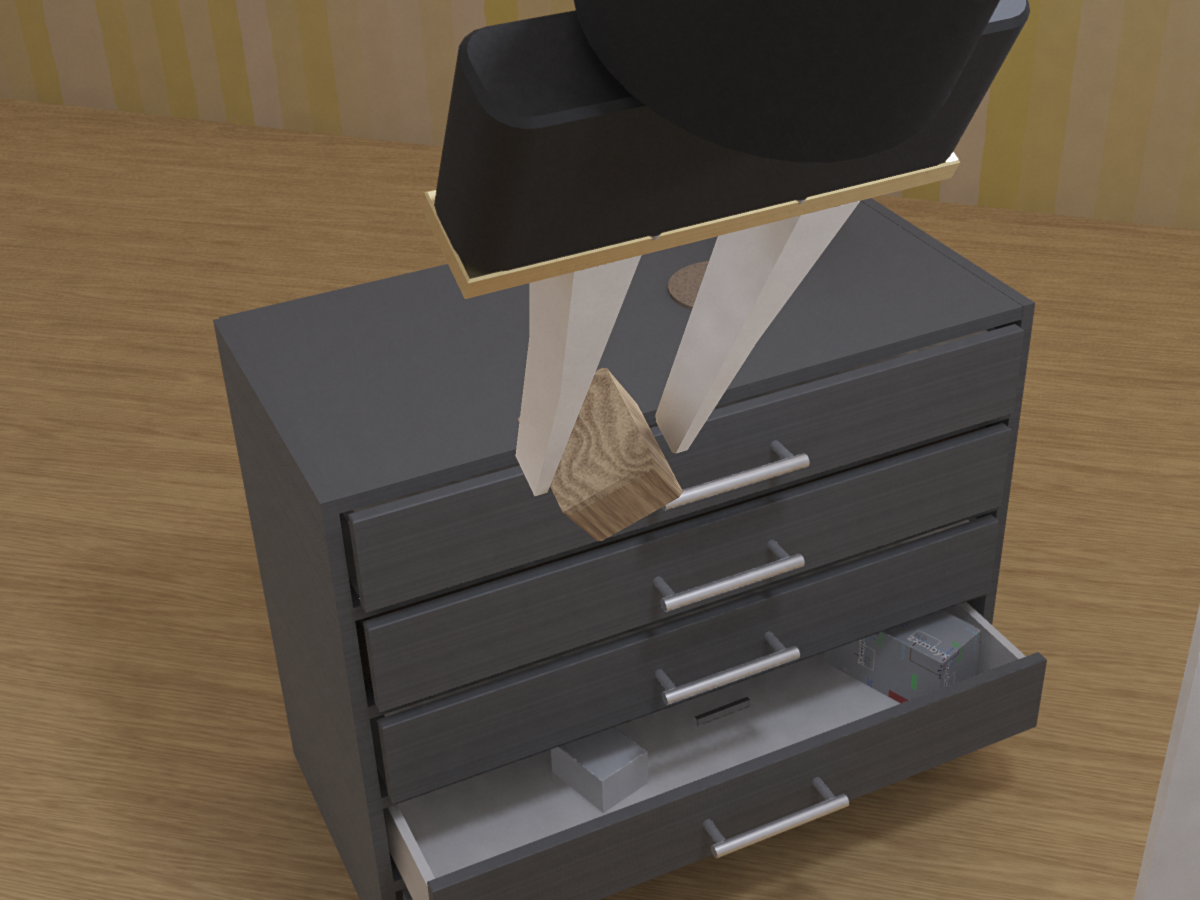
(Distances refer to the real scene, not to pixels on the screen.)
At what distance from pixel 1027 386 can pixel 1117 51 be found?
63.5 cm

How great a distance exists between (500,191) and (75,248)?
2.499 metres

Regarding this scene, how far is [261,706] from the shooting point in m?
1.660

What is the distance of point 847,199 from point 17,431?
1.989 m

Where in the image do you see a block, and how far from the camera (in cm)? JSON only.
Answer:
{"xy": [611, 463], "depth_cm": 39.8}

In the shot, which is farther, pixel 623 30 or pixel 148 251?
pixel 148 251

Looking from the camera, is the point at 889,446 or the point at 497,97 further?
the point at 889,446

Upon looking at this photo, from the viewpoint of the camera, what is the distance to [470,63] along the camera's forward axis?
0.268m

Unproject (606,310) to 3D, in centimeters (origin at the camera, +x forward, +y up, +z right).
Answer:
(33.0, 2.9, 0.1)

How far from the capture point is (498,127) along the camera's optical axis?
26.5 cm

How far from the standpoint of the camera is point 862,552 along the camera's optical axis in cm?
136.8

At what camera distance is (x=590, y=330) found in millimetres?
335

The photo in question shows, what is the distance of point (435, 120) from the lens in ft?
9.533

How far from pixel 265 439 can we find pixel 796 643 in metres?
0.484

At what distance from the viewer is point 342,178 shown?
9.253 ft

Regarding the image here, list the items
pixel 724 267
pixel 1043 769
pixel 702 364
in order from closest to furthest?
1. pixel 724 267
2. pixel 702 364
3. pixel 1043 769

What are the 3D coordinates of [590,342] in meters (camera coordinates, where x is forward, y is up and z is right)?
(0.340, 0.023, -0.002)

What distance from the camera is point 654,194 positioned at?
0.297 meters
